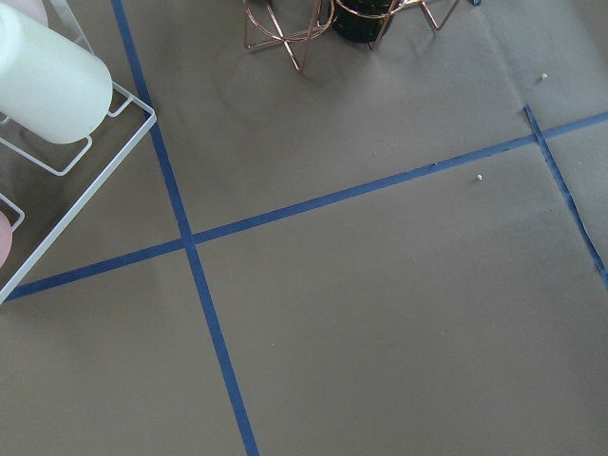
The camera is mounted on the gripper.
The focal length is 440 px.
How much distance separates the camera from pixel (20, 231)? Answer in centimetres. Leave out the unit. 39.3
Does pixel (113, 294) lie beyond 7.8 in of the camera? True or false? True
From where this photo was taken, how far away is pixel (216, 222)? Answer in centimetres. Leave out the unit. 42.2
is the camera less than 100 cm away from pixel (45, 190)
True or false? True
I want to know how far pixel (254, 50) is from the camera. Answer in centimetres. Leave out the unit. 47.0
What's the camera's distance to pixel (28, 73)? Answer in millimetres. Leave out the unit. 279
